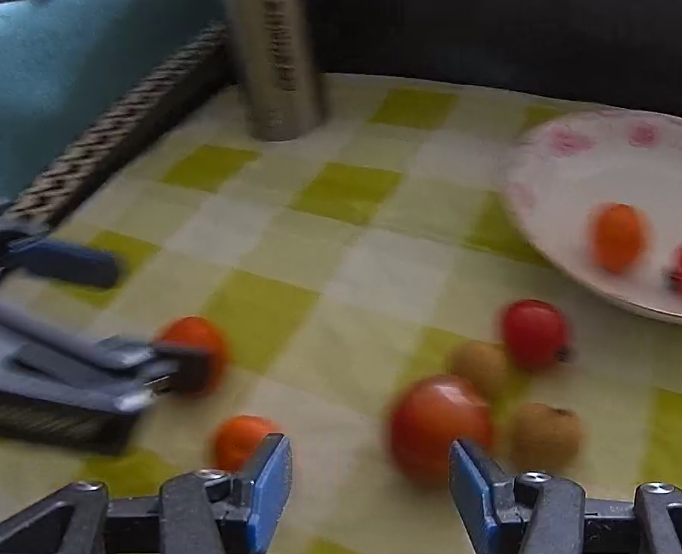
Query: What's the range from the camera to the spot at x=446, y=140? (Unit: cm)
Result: The spot at x=446, y=140 sits about 37.1 cm away.
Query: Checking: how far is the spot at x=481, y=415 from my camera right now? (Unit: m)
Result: About 0.186 m.
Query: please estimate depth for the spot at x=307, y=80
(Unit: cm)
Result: Around 38.0 cm.
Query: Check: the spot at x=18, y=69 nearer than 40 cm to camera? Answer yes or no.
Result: Yes
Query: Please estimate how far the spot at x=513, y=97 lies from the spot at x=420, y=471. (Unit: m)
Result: Estimated: 0.315 m.
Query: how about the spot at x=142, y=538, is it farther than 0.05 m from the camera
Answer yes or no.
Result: Yes
